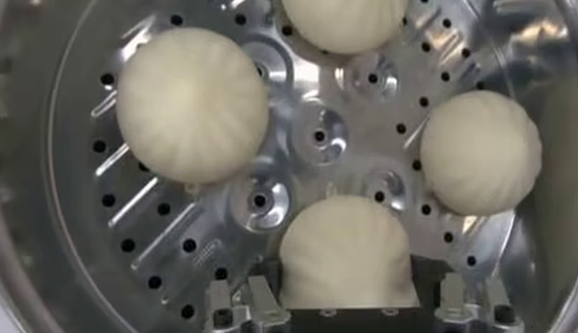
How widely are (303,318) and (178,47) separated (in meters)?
0.129

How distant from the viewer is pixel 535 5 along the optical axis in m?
0.234

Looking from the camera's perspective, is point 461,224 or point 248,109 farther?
point 461,224

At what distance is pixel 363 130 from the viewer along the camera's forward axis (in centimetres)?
25.2

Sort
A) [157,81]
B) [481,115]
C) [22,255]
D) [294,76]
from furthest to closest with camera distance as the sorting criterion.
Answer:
[294,76] > [481,115] > [157,81] > [22,255]

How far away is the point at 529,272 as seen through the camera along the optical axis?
233mm

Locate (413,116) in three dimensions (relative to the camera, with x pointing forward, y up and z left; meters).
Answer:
(0.258, 0.031, -0.077)

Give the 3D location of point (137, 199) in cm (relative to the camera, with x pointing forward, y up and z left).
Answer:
(23.0, -1.7, 7.8)

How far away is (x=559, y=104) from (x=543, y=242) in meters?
0.079

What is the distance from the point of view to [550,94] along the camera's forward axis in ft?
0.771

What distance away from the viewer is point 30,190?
7.79 inches

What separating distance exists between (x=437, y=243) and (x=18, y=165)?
8.77 inches

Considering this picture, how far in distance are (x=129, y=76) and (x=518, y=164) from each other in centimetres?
19.7

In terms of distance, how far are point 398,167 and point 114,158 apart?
157mm

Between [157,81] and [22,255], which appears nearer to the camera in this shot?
[22,255]

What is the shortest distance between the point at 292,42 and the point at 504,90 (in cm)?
13.6

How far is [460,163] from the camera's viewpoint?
0.220m

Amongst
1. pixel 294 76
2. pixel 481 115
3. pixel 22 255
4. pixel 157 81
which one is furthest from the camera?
pixel 294 76

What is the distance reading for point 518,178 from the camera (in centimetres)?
21.5

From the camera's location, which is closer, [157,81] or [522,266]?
[157,81]

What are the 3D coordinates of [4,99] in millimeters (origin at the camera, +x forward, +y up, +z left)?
(183, 27, 114)

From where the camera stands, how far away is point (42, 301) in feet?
0.518

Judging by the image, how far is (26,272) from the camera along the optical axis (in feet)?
0.525
